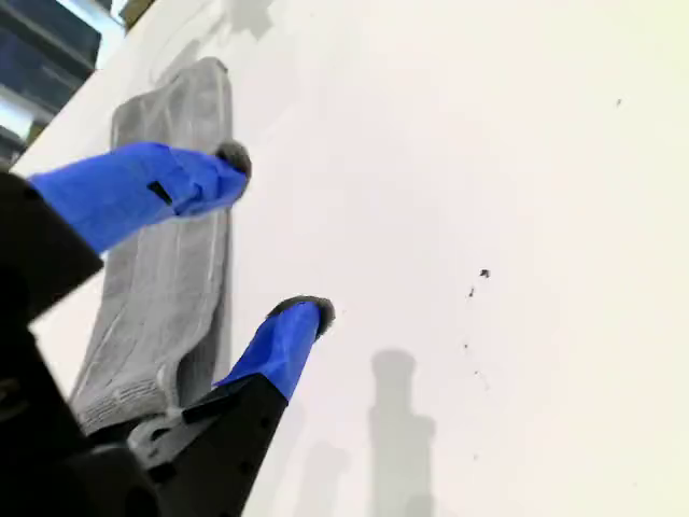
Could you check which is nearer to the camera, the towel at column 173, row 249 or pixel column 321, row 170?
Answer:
Pixel column 321, row 170, I think.
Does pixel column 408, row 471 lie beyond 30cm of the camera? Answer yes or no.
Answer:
No
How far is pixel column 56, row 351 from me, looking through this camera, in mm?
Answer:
Close to 347mm.
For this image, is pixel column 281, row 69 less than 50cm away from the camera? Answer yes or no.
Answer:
Yes
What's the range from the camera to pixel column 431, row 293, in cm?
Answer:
19.1cm or so.
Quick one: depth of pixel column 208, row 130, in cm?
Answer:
Roughly 31.5cm from the viewpoint.
